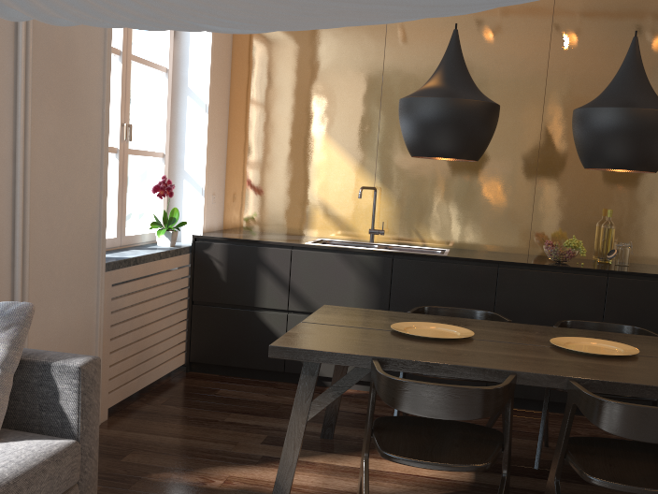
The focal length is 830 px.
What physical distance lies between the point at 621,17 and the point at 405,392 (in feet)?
12.0

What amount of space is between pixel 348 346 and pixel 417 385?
1.66 feet

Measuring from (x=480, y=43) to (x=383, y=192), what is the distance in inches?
45.5

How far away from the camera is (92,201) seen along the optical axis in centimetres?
390

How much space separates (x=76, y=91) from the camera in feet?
12.1

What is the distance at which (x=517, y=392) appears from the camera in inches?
194

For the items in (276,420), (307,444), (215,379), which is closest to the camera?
(307,444)

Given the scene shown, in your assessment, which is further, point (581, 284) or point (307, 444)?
point (581, 284)

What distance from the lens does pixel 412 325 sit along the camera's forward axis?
11.9ft

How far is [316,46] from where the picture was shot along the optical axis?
5.70m

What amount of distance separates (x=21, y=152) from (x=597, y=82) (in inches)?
146

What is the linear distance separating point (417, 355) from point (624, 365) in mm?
801

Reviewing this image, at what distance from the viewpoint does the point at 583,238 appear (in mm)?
5468

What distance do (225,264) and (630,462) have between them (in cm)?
299

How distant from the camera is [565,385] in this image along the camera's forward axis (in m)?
2.84

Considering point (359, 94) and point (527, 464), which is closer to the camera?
point (527, 464)

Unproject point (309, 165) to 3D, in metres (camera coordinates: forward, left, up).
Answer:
(5.77, 0.13, 0.56)

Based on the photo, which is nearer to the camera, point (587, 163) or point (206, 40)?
point (587, 163)

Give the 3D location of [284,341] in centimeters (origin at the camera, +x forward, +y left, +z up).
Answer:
(311, 17, -36)

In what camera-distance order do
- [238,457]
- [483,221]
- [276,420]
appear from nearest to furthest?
[238,457], [276,420], [483,221]

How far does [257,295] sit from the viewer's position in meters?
5.17

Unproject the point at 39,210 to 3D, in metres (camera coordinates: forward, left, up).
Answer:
(3.44, 1.19, 0.15)

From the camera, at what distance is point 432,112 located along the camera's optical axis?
128 inches
